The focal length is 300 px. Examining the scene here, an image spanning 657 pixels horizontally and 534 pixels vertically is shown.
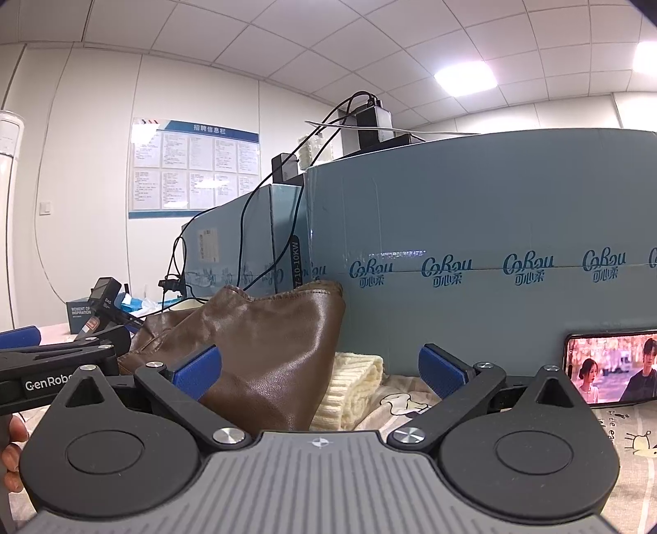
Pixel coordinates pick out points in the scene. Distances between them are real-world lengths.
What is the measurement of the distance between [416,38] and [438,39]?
0.649 ft

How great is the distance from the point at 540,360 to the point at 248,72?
308.7 cm

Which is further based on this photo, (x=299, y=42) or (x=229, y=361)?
(x=299, y=42)

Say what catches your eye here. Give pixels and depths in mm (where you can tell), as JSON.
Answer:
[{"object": "phone", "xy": [612, 367]}, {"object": "cream knitted garment", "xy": [352, 382], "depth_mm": 239}]

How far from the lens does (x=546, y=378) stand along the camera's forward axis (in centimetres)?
6.8

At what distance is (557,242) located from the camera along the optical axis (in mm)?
228

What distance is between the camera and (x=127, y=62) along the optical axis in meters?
1.654

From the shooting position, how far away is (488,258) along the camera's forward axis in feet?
0.889

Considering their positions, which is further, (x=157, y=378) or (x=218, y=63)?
(x=218, y=63)

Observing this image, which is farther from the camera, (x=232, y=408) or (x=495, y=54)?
(x=495, y=54)

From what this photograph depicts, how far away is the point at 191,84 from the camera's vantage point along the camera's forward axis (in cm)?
209.5

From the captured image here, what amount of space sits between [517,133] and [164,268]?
2235mm

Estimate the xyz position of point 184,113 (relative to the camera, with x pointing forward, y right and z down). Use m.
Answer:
(2.084, -1.094, -1.290)

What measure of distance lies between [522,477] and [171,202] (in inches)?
94.57

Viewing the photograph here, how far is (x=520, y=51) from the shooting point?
71.91 inches

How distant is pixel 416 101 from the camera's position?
3.190m

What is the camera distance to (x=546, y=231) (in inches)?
9.21

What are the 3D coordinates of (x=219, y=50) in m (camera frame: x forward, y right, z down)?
(1.984, -0.834, -1.864)
